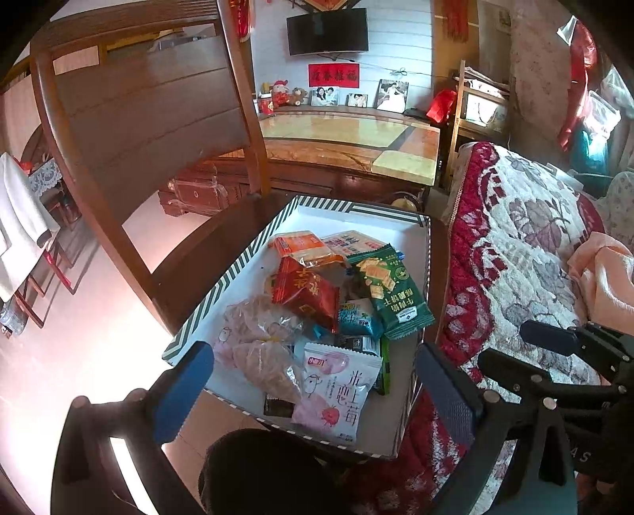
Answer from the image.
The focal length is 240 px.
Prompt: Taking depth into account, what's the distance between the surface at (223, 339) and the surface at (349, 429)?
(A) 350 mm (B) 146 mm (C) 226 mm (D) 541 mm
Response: (B) 146 mm

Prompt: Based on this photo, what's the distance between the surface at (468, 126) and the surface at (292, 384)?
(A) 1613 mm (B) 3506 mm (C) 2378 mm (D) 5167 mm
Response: (A) 1613 mm

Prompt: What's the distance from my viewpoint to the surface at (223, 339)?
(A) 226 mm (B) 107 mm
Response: (A) 226 mm

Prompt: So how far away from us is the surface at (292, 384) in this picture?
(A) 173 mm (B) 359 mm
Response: (A) 173 mm

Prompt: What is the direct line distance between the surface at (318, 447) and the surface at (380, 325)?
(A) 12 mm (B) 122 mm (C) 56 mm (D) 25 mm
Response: (B) 122 mm

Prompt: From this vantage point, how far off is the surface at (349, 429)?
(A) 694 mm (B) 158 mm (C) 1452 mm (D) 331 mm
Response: (B) 158 mm

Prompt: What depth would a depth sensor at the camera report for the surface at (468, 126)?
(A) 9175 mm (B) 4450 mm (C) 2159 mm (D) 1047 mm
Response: (D) 1047 mm

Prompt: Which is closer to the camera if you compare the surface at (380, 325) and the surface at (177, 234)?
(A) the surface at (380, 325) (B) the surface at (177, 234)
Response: (A) the surface at (380, 325)

